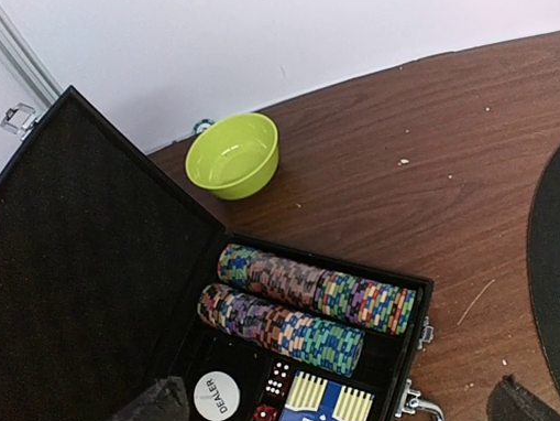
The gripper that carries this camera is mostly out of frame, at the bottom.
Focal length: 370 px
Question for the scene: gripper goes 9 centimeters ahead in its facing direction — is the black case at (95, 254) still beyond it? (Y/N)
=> Y
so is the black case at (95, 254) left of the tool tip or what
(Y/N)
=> Y
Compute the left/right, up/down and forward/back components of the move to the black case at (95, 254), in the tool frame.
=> 20.0 centimeters left; 5.2 centimeters down; 15.7 centimeters forward
